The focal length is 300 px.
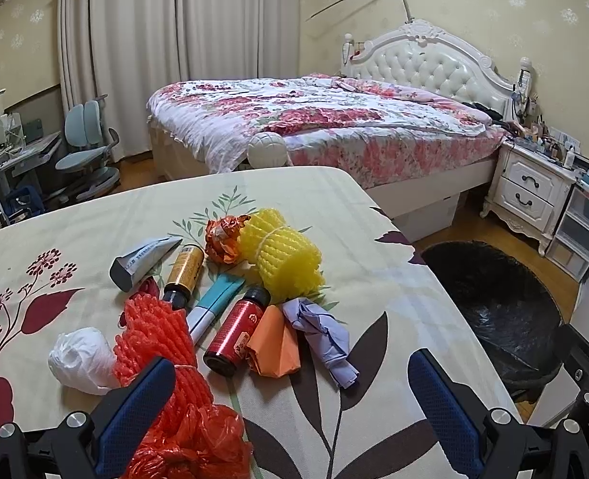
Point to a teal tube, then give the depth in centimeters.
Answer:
(213,304), 21.9 centimeters

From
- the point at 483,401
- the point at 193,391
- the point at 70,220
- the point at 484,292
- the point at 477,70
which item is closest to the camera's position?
the point at 193,391

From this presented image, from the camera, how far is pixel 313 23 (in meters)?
2.808

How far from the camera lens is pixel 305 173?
46.7 cm

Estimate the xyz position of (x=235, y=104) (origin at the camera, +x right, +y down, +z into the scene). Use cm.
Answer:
(-23.5, -55.6, 109.6)

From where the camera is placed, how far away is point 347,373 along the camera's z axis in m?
0.170

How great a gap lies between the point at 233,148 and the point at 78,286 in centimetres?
54.0

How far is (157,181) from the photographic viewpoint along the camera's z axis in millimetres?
2126

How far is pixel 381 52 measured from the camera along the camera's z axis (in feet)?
7.542

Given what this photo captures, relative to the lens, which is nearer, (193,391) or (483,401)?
(193,391)

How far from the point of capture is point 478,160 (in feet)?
4.516

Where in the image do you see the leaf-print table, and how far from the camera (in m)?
(374,249), 0.302 m

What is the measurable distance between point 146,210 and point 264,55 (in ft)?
10.275

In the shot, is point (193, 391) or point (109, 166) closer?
point (193, 391)

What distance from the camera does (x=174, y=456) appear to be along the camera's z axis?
3.83 inches

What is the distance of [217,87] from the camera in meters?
1.873

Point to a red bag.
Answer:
(173, 403)

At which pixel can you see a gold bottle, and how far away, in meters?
[185,271], 0.232 meters

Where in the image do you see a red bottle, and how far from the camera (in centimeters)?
(237, 336), 18.0 centimeters

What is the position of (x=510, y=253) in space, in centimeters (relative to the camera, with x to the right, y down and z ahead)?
(127.5, 3.9, 139.8)

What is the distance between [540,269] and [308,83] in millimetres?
2146

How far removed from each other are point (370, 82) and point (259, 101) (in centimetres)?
109.2

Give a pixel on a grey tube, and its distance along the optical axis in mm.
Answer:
[144, 259], 245 mm
